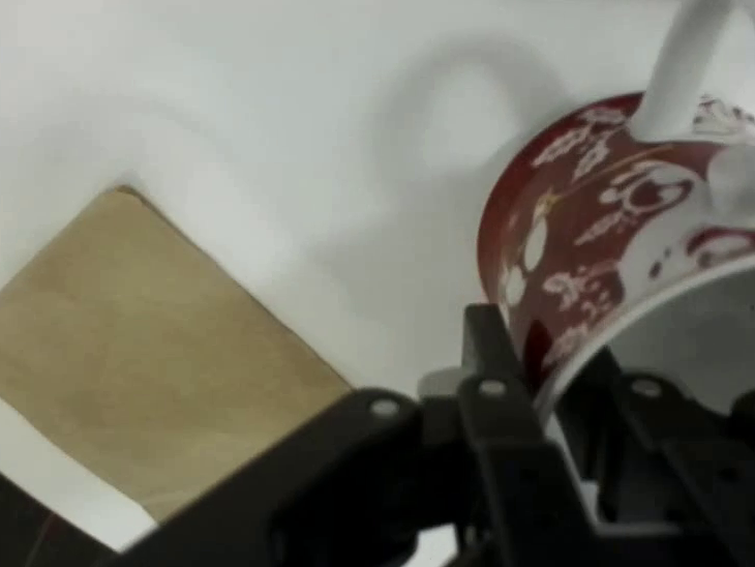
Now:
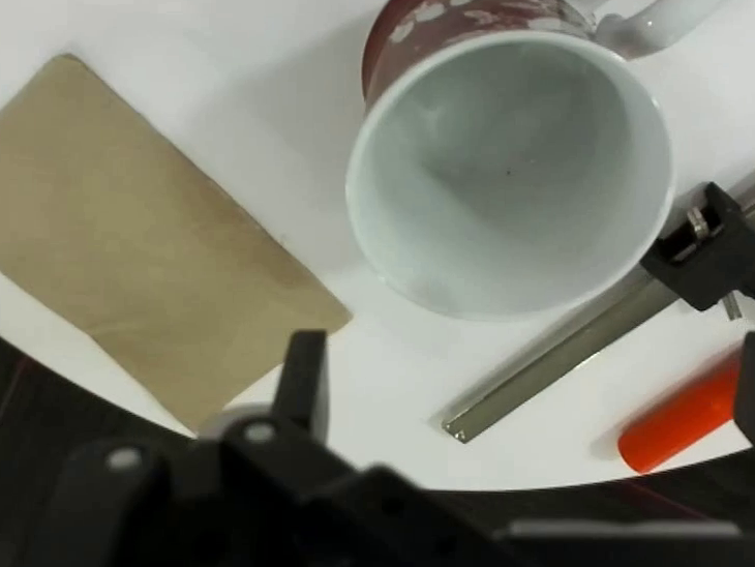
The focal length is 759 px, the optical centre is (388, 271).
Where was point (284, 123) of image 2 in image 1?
[386, 267]
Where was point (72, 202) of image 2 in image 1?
[124, 355]
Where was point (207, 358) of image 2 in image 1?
hidden
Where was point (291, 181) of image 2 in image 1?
[390, 335]
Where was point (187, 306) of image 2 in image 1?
hidden
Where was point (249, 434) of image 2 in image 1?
on the gripper
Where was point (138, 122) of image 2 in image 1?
[205, 265]
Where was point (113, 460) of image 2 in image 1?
on the gripper
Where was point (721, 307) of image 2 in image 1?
out of view
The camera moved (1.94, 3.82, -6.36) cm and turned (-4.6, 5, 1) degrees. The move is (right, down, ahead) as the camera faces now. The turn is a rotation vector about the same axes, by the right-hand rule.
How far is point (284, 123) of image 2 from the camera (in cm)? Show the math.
Same point in image 1: (386, 267)
Lens distortion: small
Without the rotation = (386, 267) rotated by (4.6, -5, -1) degrees = (319, 206)
Parallax in y = 206 - 123 = 83 px
Pixels from centre = 206 - 271 = -65 px
Depth = (focal length · move down - pixels from centre · move ahead) / parallax = (759 · 3.82 - (-65) · (-6.36)) / 83 = (2899.38 - 413.4) / 83 = 2485.98 / 83 = 30.0 cm
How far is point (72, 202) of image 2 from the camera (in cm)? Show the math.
Same point in image 1: (124, 355)
Lens distortion: small
Without the rotation = (124, 355) rotated by (4.6, -5, -1) degrees = (50, 301)
Parallax in y = 301 - 202 = 99 px
Pixels from centre = 301 - 271 = 30 px
Depth = (focal length · move down - pixels from centre · move ahead) / parallax = (759 · 3.82 - 30 · (-6.36)) / 99 = (2899.38 - (-190.8)) / 99 = 3090.18 / 99 = 31.2 cm
